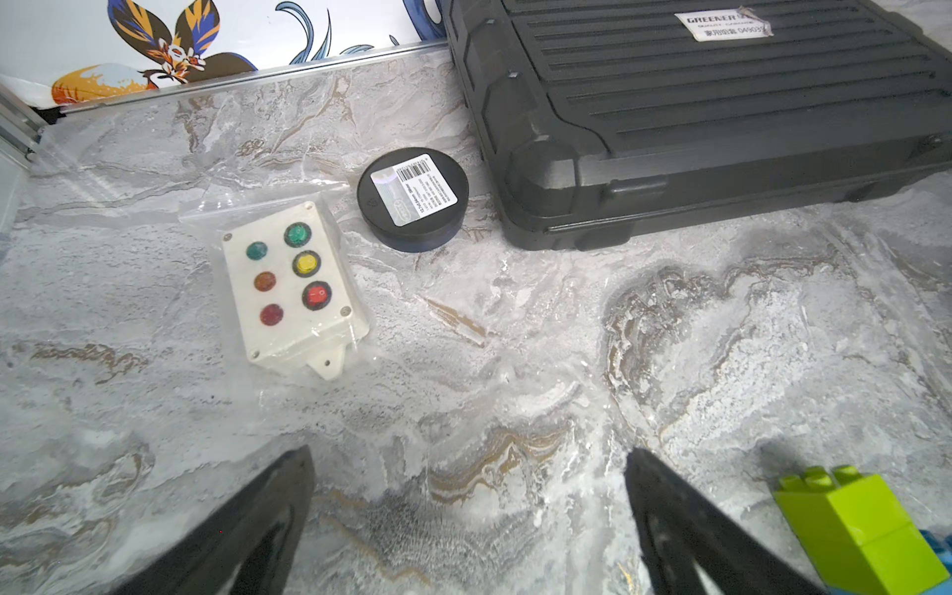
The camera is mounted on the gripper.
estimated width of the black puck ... 3.1 inches
